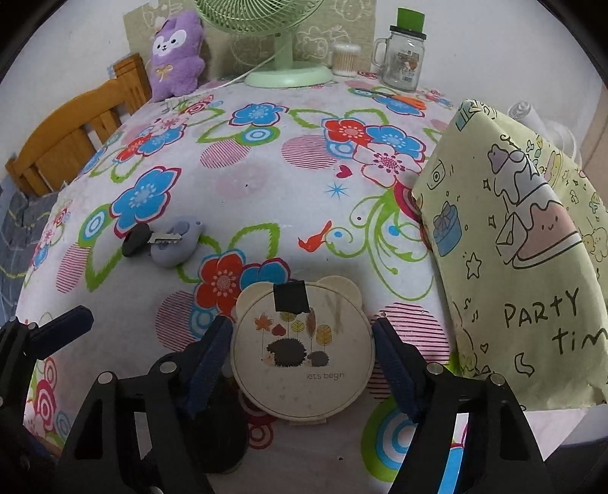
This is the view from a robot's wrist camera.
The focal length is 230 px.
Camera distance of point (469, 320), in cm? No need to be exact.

About 10 cm

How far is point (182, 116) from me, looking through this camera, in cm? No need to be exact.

About 28 cm

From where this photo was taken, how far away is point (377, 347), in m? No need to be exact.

About 0.11 m

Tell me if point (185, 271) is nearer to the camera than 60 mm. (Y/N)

N

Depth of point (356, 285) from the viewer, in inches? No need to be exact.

About 5 in

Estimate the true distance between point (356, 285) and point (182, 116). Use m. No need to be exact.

About 0.36 m

